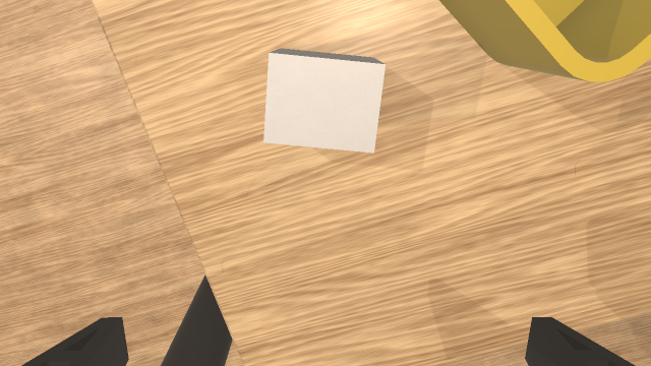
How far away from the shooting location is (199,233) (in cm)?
30.0

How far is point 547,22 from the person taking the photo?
7.09 inches

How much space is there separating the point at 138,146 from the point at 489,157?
2.984 feet

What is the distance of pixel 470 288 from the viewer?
312 mm

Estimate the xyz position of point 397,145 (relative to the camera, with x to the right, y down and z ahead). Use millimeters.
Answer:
(42, -22, 284)

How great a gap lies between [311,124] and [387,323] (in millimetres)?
160

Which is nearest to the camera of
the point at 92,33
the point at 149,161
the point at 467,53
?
the point at 467,53

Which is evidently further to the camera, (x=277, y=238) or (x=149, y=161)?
(x=149, y=161)

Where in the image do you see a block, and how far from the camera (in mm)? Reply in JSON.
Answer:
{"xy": [322, 100], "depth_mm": 220}

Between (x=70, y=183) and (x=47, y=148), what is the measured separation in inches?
3.40

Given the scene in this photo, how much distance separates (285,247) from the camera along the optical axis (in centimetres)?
30.3

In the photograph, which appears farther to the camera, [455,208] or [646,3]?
[455,208]

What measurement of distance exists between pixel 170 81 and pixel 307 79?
0.097 metres

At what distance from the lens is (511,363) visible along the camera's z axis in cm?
121.2

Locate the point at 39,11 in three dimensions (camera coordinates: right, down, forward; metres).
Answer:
(-0.565, -0.338, 0.964)

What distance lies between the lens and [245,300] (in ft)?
1.031

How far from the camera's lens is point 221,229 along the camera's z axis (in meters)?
0.299

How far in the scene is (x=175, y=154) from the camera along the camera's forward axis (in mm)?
285
